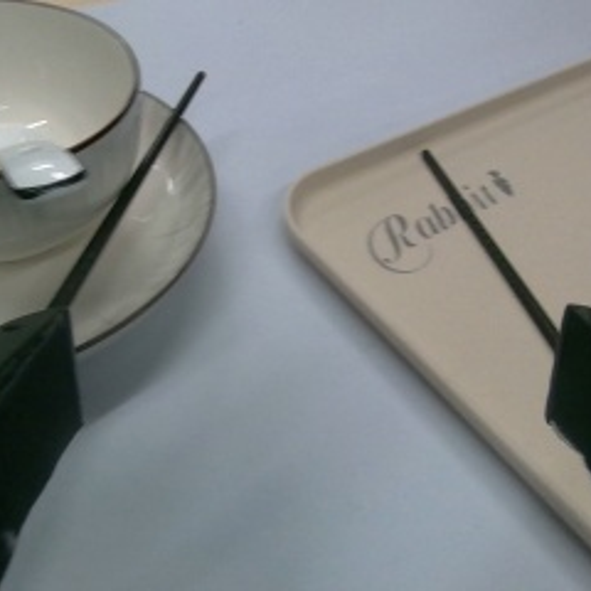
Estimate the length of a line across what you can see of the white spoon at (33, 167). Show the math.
Actual size ≈ 1.7 cm
Opposite edges: (3, 178), (70, 154)
Size in the image = √((70 - 3)² + (178 - 154)²) = 71 px
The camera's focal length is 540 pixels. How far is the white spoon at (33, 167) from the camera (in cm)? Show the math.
Depth = focal length × actual size / size in the image = 540 × 1.7 / 71 = 12.9 cm
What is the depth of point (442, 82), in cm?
34.0
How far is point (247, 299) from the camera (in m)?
0.220
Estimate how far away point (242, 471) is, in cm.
17.6
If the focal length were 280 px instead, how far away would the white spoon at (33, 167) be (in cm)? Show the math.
Depth = focal length × actual size / size in the image = 280 × 1.7 / 71 = 6.7 cm
